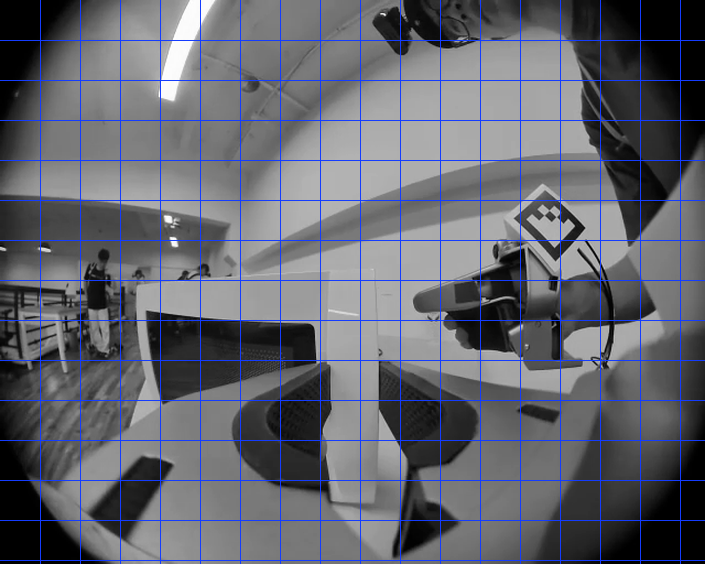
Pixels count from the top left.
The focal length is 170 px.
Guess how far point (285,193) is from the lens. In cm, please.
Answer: 141.4 centimeters
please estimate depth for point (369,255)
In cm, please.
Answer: 99.7 centimeters
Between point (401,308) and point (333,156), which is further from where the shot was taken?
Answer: point (333,156)
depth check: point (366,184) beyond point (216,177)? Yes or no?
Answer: no
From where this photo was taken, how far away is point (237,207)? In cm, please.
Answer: 220.2 centimeters
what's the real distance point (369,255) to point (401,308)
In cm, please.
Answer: 37.2 centimeters
